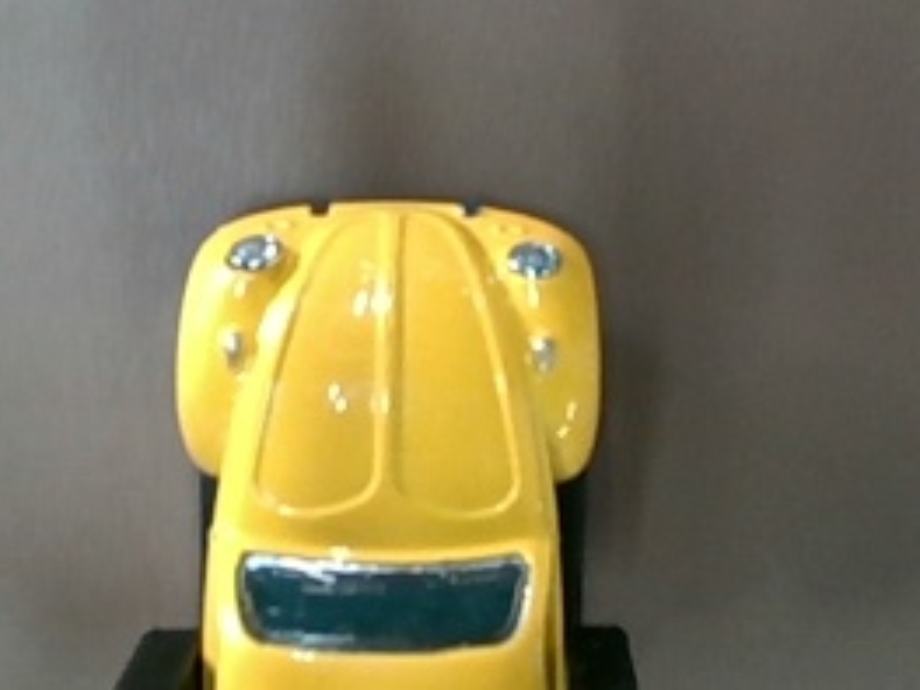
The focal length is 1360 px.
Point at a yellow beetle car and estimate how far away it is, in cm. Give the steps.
Pixel: (390, 362)
Edge pixels: (204, 607), (561, 607)
Apparent size = 561 - 204 = 357 px
Physical size ≈ 3.7 cm
Depth = focal length * physical size / apparent size = 1360 * 3.7 / 357 = 14.1 cm
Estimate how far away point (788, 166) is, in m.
0.166
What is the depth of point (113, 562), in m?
0.169
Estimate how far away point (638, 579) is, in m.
0.171
